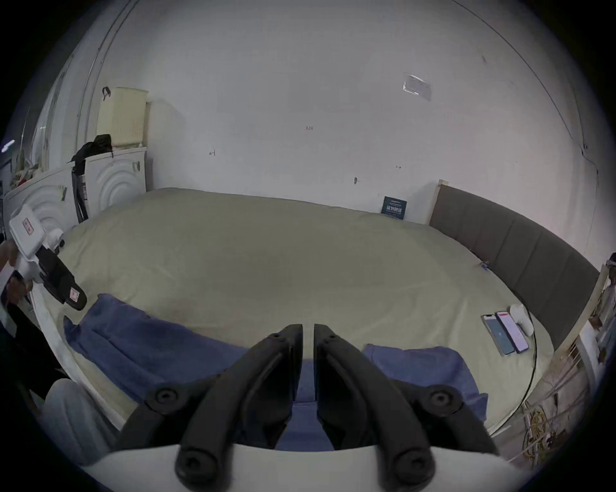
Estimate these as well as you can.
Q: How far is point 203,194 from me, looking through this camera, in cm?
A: 100.9 centimetres.
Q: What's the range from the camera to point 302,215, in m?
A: 0.822 metres.
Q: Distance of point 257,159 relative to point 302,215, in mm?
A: 557 millimetres.
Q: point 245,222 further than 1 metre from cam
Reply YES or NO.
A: NO.
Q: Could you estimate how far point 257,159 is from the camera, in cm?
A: 105.1 centimetres.
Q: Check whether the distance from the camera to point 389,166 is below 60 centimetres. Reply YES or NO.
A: NO.
